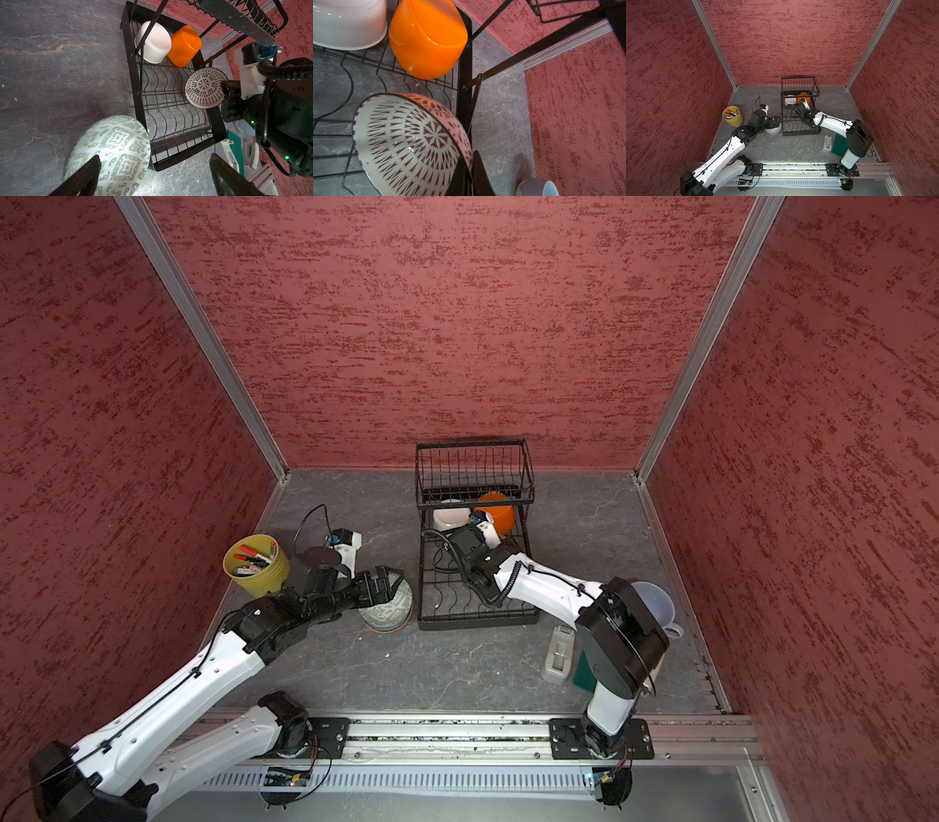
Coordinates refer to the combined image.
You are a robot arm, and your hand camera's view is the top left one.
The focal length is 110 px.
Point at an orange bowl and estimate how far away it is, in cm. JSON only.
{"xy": [184, 45], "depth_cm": 33.3}
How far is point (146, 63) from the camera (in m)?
0.341
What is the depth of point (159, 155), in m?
0.295
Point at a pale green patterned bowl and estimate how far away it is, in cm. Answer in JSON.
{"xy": [108, 149], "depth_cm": 17.5}
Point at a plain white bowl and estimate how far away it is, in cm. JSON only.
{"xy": [153, 43], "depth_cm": 29.5}
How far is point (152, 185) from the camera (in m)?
0.267
